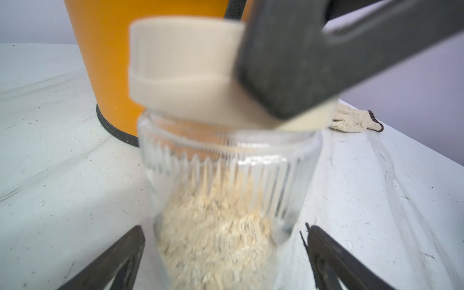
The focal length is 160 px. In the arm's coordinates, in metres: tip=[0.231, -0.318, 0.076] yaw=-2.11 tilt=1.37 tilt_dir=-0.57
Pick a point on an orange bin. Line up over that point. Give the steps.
Orange bin: at (107, 62)
Spot straight below the gripper: (214, 271)
Error right in the picture ~ -0.127 m
Error up in the picture ~ 0.129 m
Picture right, in the arm's axes = (cos(yaw), sin(yaw)) = (cos(-2.11), sin(-2.11)) = (-0.513, -0.858)
Picture up, in the arm's axes = (-sin(yaw), cos(yaw)) = (0.858, -0.513)
Move = error right * picture right + error up * picture up = -0.127 * (-0.513, -0.858) + 0.129 * (0.858, -0.513) = (0.176, 0.043) m
New position = tip + move = (0.231, -0.318) + (0.176, 0.043) = (0.407, -0.275) m
Length of the move = sqrt(0.176**2 + 0.043**2) = 0.181 m
Lined up already (within 0.02 m)? 0.181 >= 0.02, so no
